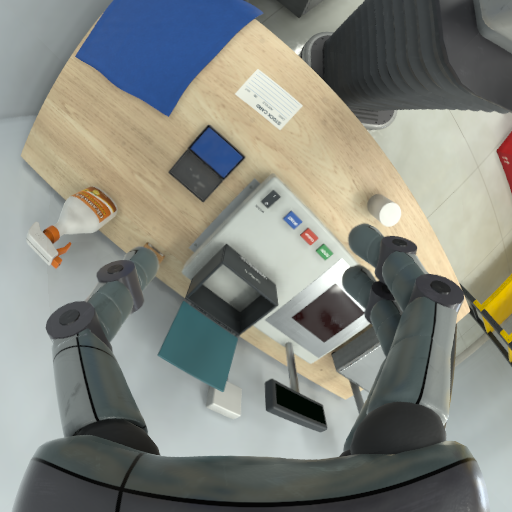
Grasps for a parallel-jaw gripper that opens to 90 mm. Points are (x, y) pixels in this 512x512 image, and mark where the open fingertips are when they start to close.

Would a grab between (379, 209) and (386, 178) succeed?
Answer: No

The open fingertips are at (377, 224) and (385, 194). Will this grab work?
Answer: Yes

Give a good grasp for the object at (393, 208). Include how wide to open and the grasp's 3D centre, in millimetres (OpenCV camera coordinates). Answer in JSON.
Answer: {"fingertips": [[375, 223], [393, 197]], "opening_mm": 78, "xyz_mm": [302, -107, 568]}

